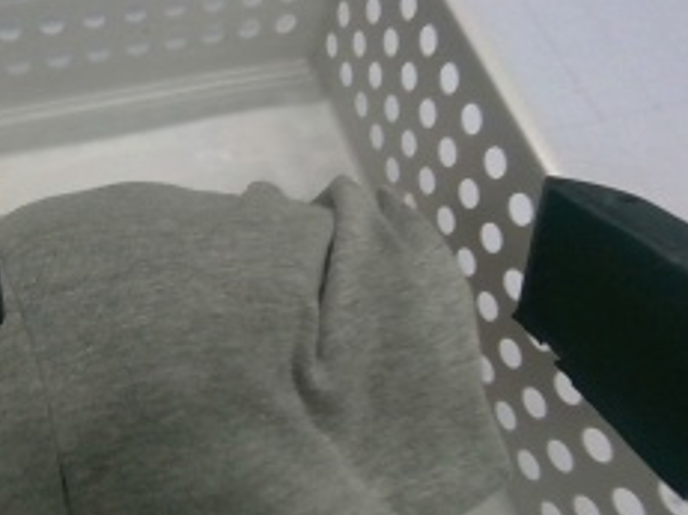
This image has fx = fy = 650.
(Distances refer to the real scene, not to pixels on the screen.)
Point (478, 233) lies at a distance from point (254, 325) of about 7 cm.
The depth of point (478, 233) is 20 cm.
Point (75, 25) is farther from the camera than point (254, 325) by 5 cm.
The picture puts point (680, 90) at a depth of 32 cm.
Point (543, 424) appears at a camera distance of 19 cm.
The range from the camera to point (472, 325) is 17 cm.
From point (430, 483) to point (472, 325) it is 4 cm.
